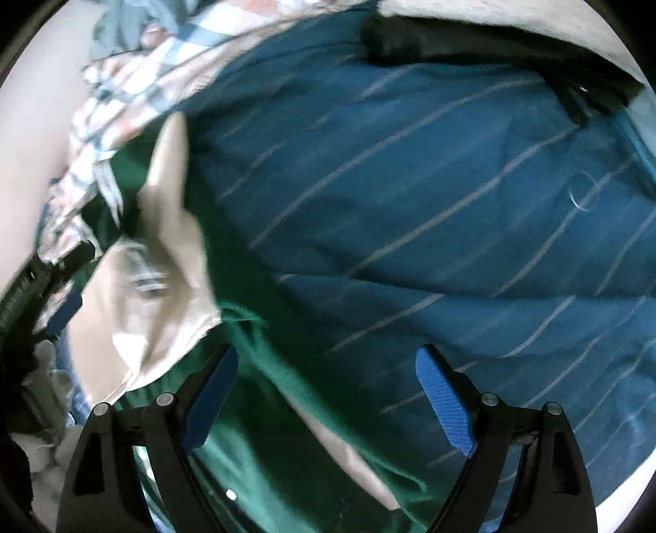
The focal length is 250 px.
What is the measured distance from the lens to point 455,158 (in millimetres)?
182

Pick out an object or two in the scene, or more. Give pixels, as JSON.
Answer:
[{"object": "blue striped bedsheet", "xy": [431, 205]}, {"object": "cream sleeve", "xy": [164, 287]}]

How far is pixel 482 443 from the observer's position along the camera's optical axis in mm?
47

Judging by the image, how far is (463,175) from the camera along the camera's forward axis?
181 mm

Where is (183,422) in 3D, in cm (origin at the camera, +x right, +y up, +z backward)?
(-4.4, -4.5, -5.9)

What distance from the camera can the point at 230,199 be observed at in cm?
23.7

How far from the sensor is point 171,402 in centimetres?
6.4

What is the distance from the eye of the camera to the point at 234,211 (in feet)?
0.769

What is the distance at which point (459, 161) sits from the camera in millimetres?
181

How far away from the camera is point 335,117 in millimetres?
211
